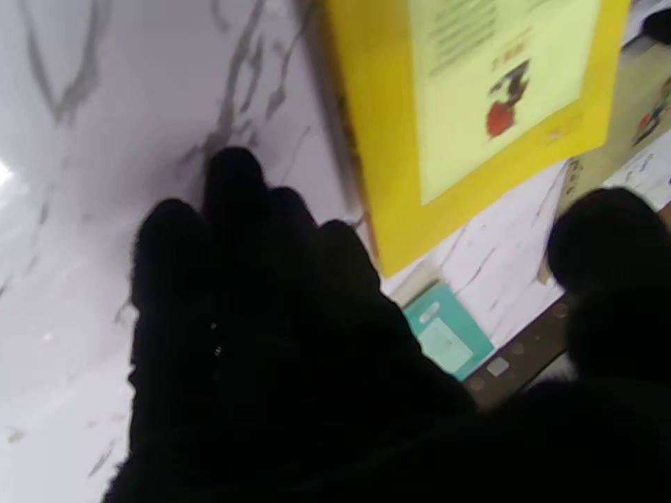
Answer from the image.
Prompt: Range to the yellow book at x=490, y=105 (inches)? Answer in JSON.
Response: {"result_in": 6.7}

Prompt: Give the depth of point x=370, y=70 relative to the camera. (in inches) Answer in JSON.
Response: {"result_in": 4.9}

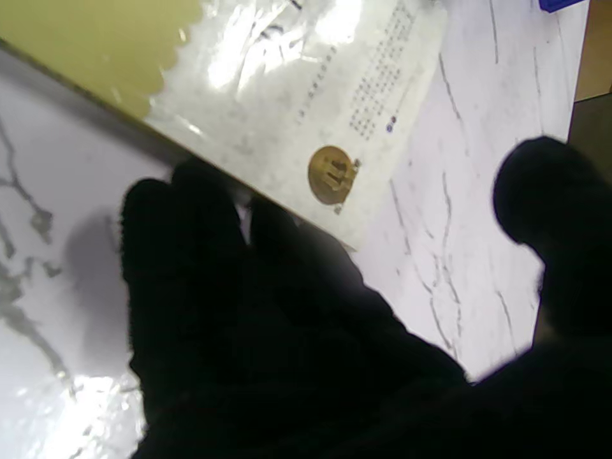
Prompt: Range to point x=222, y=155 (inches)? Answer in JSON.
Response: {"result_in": 4.8}

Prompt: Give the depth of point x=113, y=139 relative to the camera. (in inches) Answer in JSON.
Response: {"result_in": 4.4}

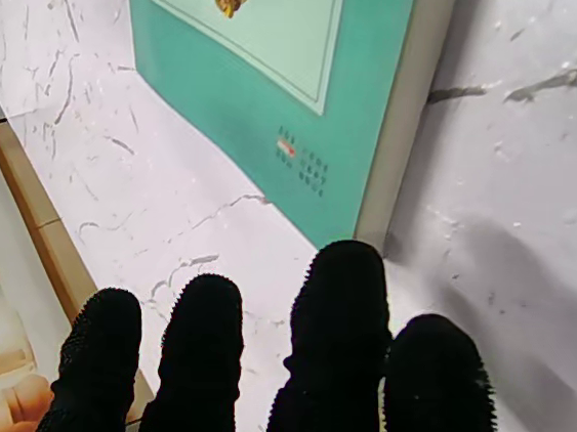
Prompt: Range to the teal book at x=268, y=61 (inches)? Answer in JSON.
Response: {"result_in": 6.2}

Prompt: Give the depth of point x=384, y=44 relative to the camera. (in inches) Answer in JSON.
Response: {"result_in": 4.8}

